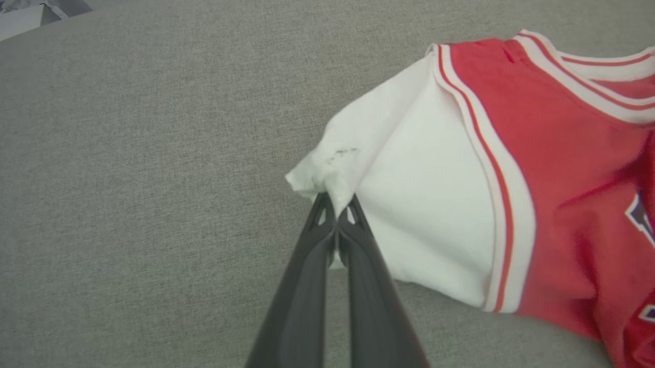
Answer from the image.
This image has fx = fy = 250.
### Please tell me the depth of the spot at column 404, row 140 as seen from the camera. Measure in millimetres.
Somewhere near 151 millimetres.

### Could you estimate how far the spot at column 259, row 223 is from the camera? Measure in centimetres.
I'd say 15.6 centimetres.

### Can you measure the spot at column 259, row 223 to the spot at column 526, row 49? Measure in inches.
About 9.0 inches apart.

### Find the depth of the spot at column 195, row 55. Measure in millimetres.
About 187 millimetres from the camera.

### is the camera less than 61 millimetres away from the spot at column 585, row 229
no

